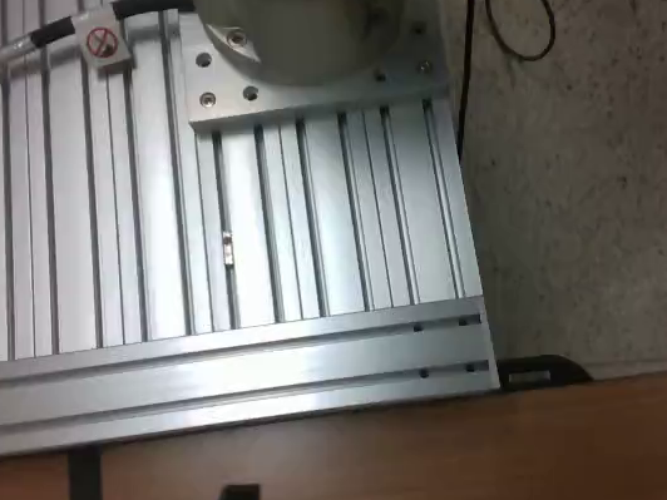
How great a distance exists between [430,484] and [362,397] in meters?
0.088

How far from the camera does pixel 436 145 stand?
1.745 ft

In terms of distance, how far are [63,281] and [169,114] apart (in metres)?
0.139

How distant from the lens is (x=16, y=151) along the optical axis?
0.547m

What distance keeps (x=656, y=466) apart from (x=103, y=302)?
1.277ft

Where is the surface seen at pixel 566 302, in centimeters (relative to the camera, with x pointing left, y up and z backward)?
(-38.7, -8.7, -128.9)

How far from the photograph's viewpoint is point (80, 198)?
536 mm

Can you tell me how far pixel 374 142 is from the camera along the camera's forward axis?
53.6 cm

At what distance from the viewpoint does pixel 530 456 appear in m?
0.531

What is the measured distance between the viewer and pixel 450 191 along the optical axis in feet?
1.718

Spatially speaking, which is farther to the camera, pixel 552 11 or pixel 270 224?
pixel 552 11

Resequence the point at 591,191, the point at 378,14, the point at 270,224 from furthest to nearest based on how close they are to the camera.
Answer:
the point at 591,191, the point at 270,224, the point at 378,14

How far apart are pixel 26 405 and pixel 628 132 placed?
114.7 centimetres

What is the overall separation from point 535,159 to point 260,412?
97.4 cm

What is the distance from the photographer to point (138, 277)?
1.717ft

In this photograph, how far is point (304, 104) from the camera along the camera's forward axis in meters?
0.525

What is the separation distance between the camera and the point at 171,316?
51.5cm

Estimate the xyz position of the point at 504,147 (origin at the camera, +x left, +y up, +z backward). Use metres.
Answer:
(-0.302, 0.182, -1.356)

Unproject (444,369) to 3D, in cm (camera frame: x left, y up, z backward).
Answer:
(-7.2, -7.7, -50.0)

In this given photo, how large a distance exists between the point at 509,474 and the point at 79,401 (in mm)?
291

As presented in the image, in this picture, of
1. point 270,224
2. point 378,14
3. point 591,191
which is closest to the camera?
point 378,14

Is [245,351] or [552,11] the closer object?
[245,351]

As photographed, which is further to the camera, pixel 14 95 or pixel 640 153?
pixel 640 153
